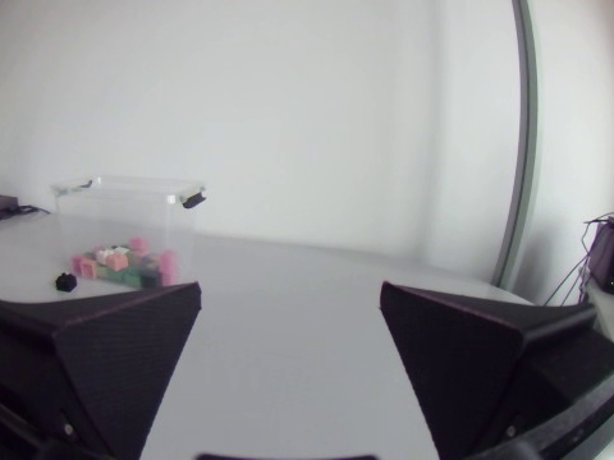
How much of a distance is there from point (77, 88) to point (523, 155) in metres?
1.356

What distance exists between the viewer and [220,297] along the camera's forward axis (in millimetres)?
478

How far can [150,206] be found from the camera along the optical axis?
0.387m

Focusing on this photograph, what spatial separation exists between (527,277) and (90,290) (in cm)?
134.5

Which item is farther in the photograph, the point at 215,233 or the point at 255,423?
the point at 215,233

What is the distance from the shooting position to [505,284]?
0.617 m

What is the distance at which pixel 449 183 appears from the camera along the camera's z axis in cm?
79.6

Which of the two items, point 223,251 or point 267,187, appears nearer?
point 223,251

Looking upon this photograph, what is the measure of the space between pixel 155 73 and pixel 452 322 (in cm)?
92.3

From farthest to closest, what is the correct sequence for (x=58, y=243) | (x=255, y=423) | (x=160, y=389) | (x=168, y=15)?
1. (x=168, y=15)
2. (x=58, y=243)
3. (x=255, y=423)
4. (x=160, y=389)

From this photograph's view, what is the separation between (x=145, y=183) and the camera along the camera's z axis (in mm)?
539

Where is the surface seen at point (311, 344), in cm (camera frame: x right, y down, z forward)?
(0.7, 15.9, 38.2)

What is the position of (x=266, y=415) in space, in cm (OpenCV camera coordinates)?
(-3.8, 19.0, 25.0)

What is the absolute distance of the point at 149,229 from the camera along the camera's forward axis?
1.328 ft

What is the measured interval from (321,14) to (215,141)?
18.85 inches

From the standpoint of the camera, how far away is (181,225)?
1.497 feet

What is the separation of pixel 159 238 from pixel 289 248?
41.1 centimetres

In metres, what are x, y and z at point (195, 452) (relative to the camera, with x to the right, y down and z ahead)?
(-0.095, 0.200, 0.187)

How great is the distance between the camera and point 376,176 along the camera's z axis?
30.97 inches

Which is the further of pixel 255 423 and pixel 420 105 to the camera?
pixel 420 105

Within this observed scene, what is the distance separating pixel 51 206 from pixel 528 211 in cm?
150.6

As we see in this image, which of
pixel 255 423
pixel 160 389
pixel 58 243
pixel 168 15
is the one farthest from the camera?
pixel 168 15

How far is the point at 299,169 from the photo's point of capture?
0.776 m
